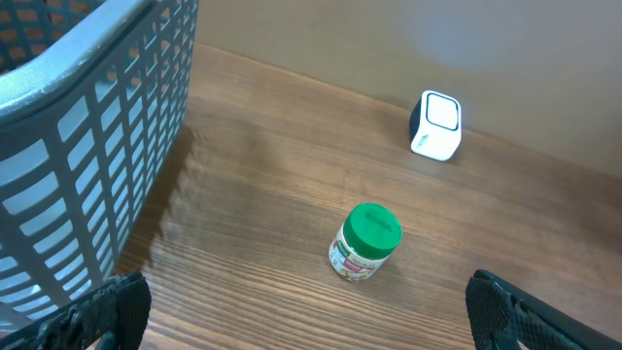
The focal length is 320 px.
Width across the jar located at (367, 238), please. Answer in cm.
Roughly 6.2 cm.
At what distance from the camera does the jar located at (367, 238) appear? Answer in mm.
Roughly 354 mm.
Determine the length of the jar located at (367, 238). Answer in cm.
Roughly 10.3 cm.
